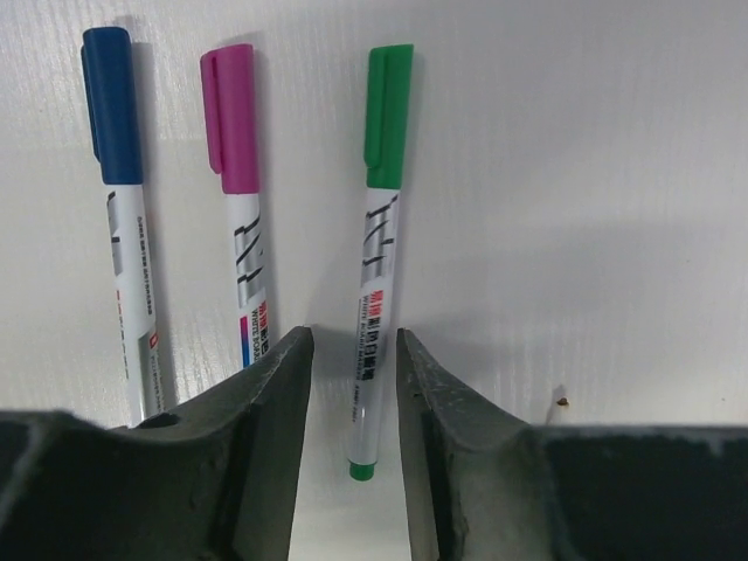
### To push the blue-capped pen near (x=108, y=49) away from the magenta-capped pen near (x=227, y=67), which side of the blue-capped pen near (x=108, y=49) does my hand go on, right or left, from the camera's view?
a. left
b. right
b

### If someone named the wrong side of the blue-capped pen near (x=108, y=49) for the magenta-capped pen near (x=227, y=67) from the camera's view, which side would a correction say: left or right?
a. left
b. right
b

